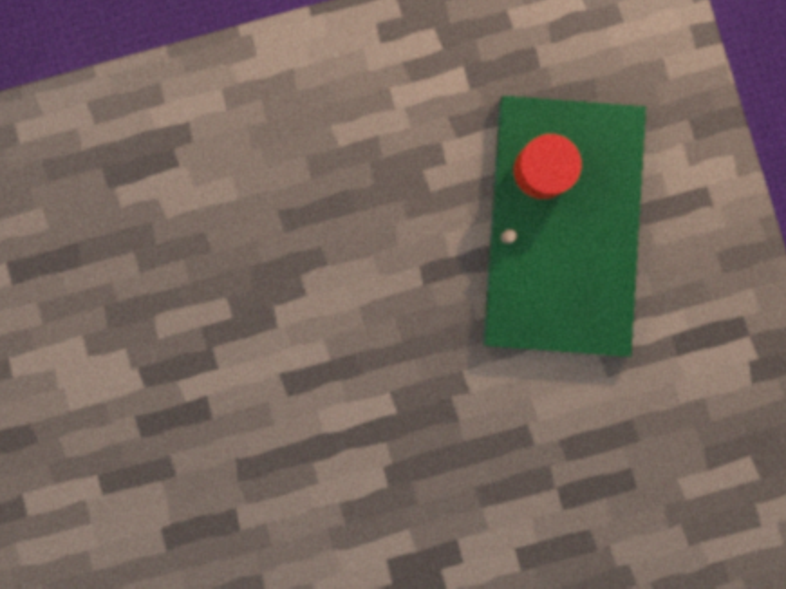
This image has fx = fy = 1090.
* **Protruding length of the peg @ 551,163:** 3.1 centimetres
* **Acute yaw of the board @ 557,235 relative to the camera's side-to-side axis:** 86°
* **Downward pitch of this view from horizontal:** 86°
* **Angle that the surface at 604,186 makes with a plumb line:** 90°
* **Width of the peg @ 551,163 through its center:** 4.2 centimetres
